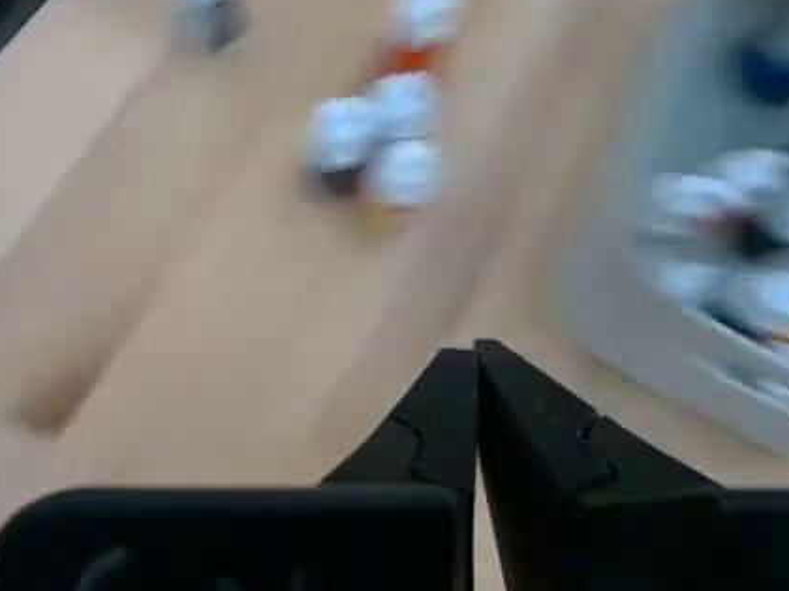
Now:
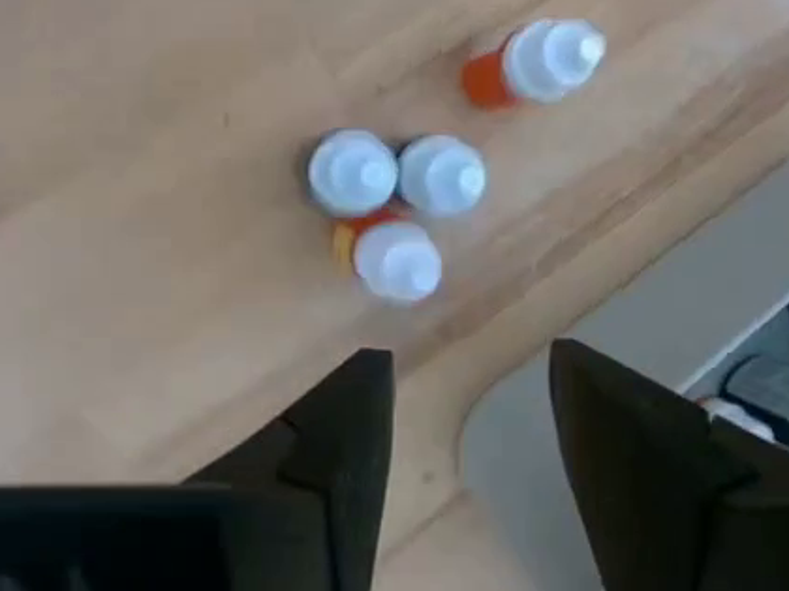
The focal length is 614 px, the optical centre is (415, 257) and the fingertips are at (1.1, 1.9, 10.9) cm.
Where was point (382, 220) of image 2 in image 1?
[376, 156]
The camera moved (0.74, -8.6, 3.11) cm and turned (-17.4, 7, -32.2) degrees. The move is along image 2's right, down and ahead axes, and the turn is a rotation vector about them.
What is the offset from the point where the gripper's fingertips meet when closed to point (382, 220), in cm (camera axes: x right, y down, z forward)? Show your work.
Same point in image 1: (376, 156)
Lens distortion: small
Corrected for the turn = (376, 156) rotated by (17.4, -7, 32.2) degrees = (418, -72)
Shift in y = -72 − 220 = -292 px
Pixels from centre = -72 − 257 = -329 px
Depth = (focal length × move down − pixels from centre × move ahead) ÷ shift = (614 × (-8.6) − (-329) × 3.11) ÷ (-292) = (-5280.4 − (-1023.19)) ÷ (-292) = -4257.21 ÷ (-292) = 14.6 cm
Right of the camera = (x − centre x) × depth ÷ focal length = (382 − 415) × 14.6 ÷ 614 = -0.8 cm
Down from the camera = (y − centre y) × depth ÷ focal length = (220 − 257) × 14.6 ÷ 614 = -0.9 cm
Offset = (right, down, depth) − fingertips = (-0.8, -0.9, 14.6) − (1.1, 1.9, 10.9) = (-1.9, -2.8, 3.7) cm
Between the fingers? no
